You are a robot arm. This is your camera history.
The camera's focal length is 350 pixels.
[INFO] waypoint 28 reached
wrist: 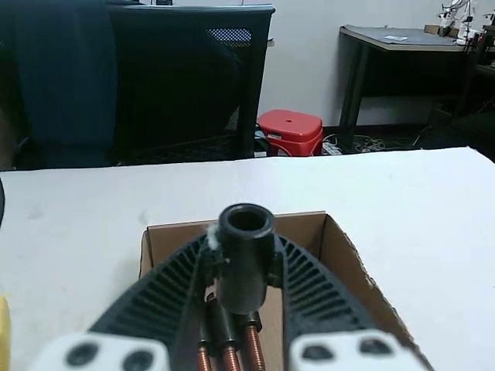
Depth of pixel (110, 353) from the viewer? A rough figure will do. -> 0.07 metres
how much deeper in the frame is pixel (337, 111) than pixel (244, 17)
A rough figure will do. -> 1.55 metres
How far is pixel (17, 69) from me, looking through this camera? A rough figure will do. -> 0.43 metres
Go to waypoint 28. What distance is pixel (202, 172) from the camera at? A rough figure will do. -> 0.45 metres
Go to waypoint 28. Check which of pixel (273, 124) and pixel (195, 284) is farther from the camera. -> pixel (273, 124)
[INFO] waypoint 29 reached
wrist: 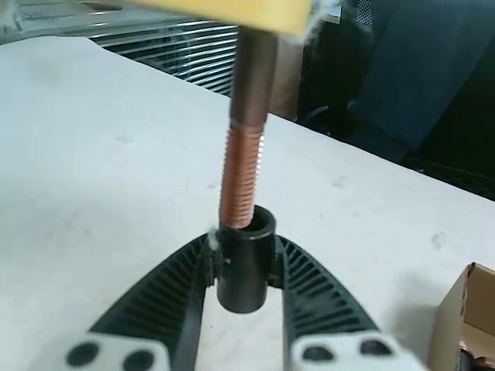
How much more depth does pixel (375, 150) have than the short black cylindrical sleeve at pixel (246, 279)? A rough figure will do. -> 0.37 metres
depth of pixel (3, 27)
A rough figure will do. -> 0.64 metres
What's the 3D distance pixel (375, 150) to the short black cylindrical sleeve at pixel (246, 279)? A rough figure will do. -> 0.41 metres
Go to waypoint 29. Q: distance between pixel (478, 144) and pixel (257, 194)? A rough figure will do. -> 0.41 metres
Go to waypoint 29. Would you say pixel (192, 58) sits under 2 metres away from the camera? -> yes
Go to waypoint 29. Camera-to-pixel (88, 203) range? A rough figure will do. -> 0.31 metres
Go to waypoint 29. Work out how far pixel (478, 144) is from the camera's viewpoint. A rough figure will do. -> 0.56 metres
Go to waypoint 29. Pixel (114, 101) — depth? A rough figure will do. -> 0.49 metres
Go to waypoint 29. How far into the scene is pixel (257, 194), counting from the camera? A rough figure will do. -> 0.36 metres
